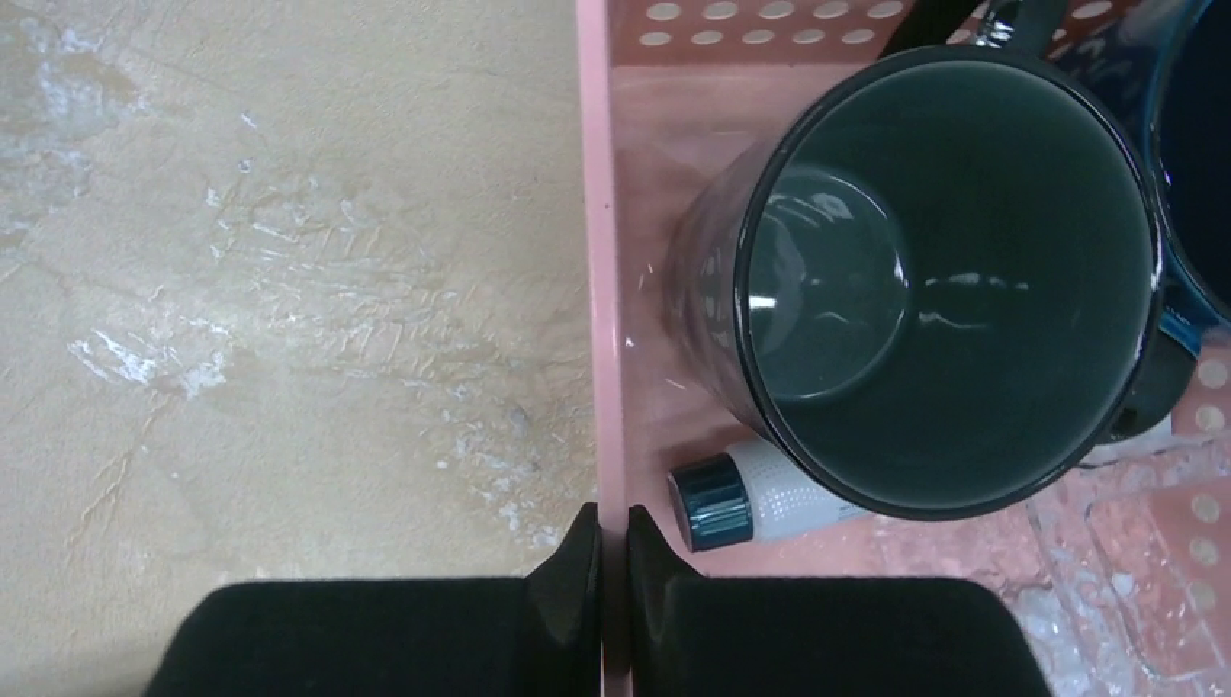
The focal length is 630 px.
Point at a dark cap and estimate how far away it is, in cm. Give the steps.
Position in the image: (707, 485)
Edges: (698, 462), (723, 545)
Span in the image = √((723 - 698)² + (545 - 462)²) = 87 px
Actual span ≈ 2.6 cm
Depth = focal length · actual span / span in the image = 630 · 2.6 / 87 = 18.8 cm
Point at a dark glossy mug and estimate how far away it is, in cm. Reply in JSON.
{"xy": [916, 267], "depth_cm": 18.6}
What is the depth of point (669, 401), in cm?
20.7
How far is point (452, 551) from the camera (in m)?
0.207
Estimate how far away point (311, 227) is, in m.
0.193
